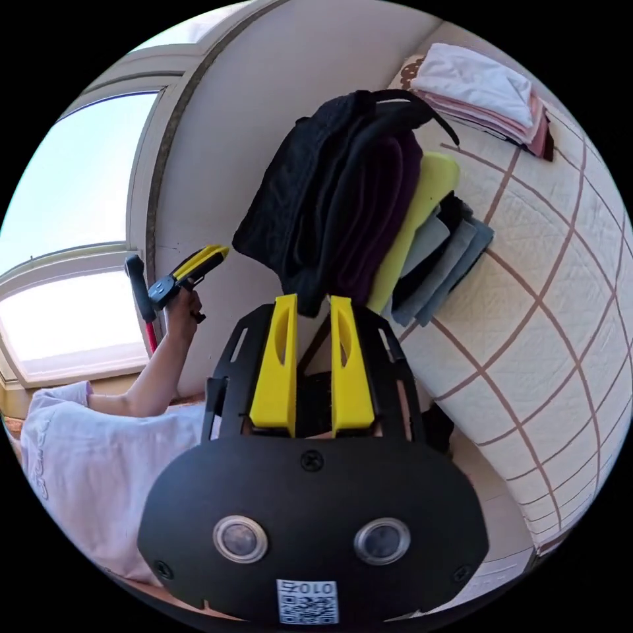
[request] So how far is pixel (351, 385) from pixel (237, 404)?
A) 8.5 cm B) 4.6 cm
[reply] B
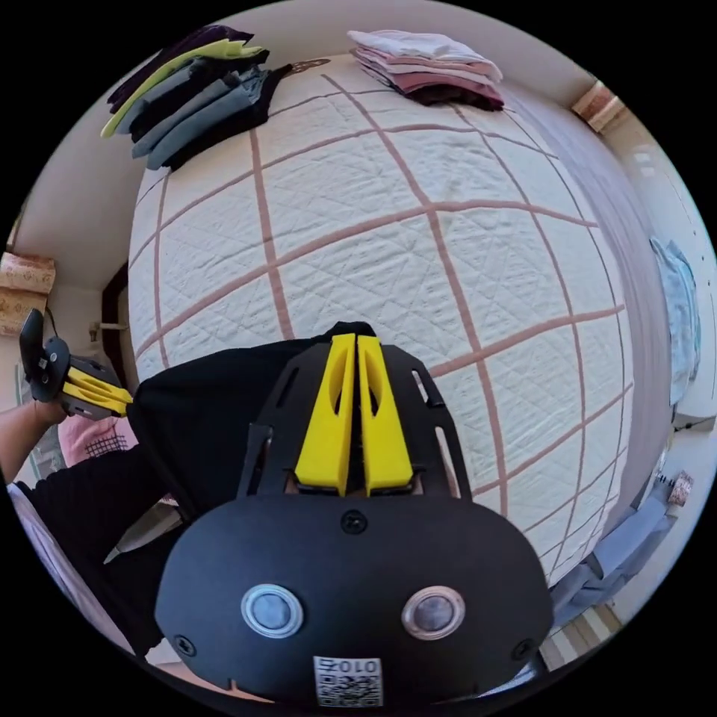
[request] So how far is pixel (516, 319) from pixel (407, 182)?
A) 21.0 cm B) 10.6 cm C) 41.7 cm
[reply] A
